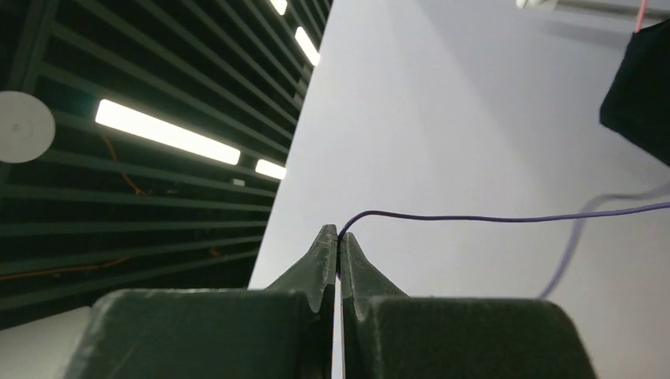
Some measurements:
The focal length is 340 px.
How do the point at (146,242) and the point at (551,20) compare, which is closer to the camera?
The nearer one is the point at (551,20).

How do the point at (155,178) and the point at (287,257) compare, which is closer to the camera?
The nearer one is the point at (287,257).

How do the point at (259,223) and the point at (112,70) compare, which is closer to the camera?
The nearer one is the point at (112,70).

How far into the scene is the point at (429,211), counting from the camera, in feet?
Estimated at 2.2 feet.

